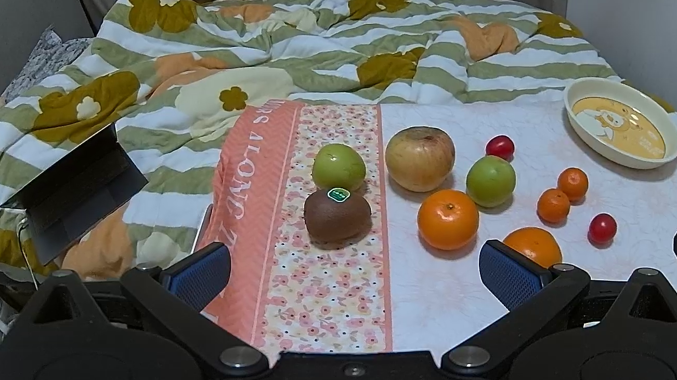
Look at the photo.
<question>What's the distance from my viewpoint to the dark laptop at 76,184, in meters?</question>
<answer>0.698 m</answer>
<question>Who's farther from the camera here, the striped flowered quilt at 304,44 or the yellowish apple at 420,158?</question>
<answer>the striped flowered quilt</answer>
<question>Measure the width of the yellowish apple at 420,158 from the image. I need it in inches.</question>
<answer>2.8 in</answer>
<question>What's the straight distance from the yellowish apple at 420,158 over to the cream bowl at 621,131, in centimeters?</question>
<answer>34.2 cm</answer>
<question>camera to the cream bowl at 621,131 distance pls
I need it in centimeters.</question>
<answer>47.4 cm</answer>
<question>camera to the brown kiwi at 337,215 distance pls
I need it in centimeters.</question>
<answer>35.3 cm</answer>
